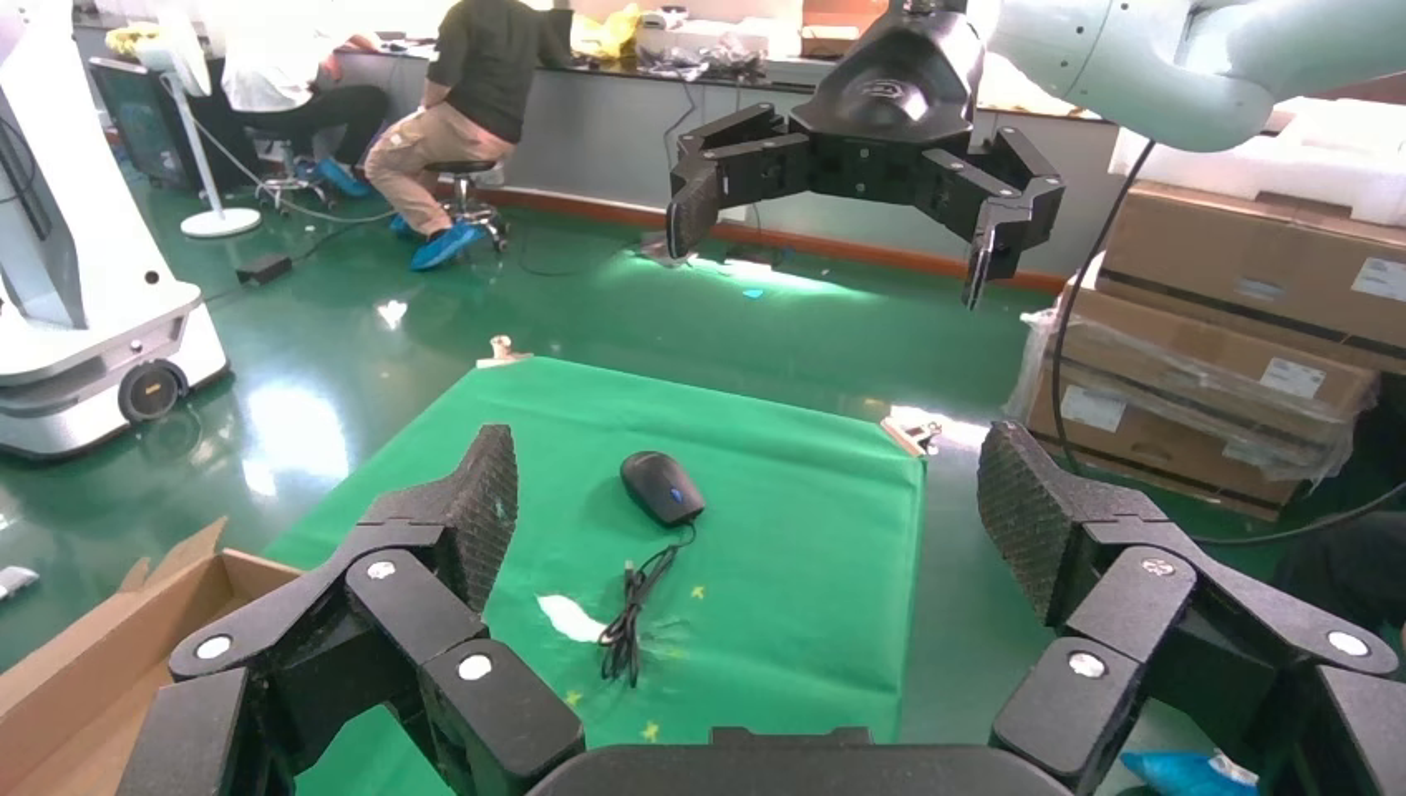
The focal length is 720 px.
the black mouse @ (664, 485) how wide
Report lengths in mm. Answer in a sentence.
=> Measured across, the black mouse @ (664, 485) comes to 66 millimeters.
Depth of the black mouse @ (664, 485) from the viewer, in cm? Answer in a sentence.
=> The depth of the black mouse @ (664, 485) is 76 centimeters.
